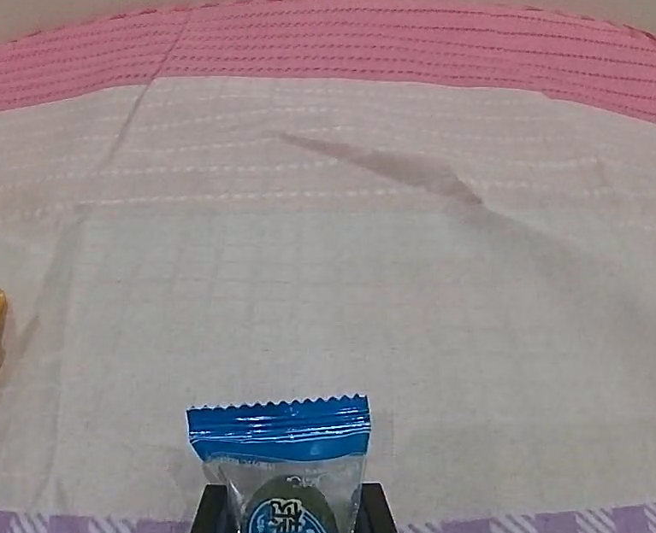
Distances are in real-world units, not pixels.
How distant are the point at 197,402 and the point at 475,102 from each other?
0.687 feet

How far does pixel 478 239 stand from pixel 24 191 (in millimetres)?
186

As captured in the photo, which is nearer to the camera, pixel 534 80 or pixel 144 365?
pixel 144 365

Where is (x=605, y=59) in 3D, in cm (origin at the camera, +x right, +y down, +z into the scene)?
(20.6, -16.5, 33.5)

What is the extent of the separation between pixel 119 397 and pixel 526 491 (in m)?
0.112

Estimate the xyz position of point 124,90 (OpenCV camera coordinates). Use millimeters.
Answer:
(-108, -101, 264)

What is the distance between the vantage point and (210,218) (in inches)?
7.31

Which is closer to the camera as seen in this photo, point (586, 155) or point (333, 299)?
point (333, 299)

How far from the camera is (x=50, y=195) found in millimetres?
197

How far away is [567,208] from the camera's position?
19.6 cm

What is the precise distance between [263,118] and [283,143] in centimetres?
2.5

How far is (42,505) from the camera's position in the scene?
0.111 m

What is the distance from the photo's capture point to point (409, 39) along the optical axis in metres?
0.326

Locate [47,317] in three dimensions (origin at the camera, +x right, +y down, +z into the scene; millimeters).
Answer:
(-91, 14, 153)

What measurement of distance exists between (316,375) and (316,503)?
4.6 cm

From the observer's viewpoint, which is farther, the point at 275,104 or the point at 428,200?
the point at 275,104

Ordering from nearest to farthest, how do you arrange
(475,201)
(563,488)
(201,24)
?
1. (563,488)
2. (475,201)
3. (201,24)

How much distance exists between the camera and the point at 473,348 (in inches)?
5.83

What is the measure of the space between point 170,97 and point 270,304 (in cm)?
15.3

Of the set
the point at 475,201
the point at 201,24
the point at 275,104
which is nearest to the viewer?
the point at 475,201

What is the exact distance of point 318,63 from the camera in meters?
0.296

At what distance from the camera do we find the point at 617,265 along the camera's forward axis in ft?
0.567

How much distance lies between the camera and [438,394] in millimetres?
136
